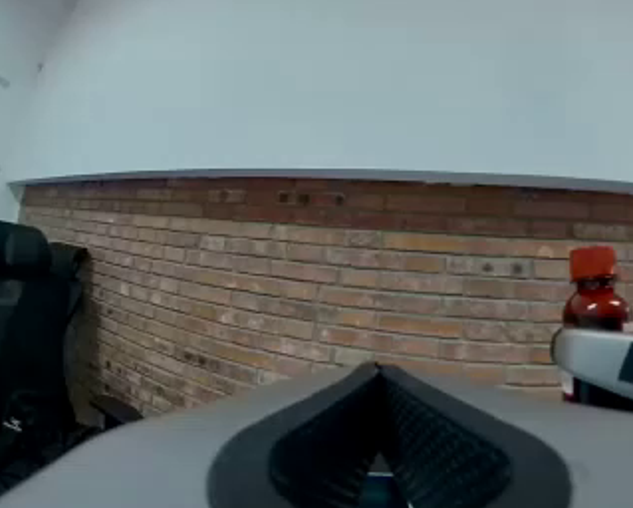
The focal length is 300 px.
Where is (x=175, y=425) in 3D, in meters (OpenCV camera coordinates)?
(-0.038, 0.045, 0.074)

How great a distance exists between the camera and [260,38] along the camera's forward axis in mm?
938

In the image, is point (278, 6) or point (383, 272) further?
point (278, 6)

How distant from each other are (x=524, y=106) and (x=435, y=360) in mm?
735

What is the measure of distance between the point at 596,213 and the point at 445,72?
0.607 metres

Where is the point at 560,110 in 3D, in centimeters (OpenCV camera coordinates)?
(61.7, -36.4, 55.3)

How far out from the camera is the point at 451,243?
2.569 ft

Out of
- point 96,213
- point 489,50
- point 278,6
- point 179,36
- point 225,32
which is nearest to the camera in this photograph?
point 489,50

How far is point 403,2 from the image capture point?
0.739 meters

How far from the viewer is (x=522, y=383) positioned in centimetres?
67.8

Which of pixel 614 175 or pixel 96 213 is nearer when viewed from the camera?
pixel 614 175

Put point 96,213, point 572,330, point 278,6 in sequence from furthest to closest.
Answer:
point 96,213 > point 278,6 > point 572,330

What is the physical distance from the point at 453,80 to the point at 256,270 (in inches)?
32.93

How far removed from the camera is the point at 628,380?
0.088 m

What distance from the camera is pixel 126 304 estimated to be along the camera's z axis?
4.103 feet

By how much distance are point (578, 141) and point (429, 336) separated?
2.163 ft

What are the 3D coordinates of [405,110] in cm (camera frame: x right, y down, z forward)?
(23.0, -38.5, 71.6)

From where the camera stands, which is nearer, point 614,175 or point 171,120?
point 614,175

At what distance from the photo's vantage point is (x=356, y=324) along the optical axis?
86.7 centimetres

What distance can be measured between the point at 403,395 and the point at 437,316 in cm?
76.3

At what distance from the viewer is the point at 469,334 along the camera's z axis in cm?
74.6

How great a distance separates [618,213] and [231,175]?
4.047 feet

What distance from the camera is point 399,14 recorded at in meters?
0.742
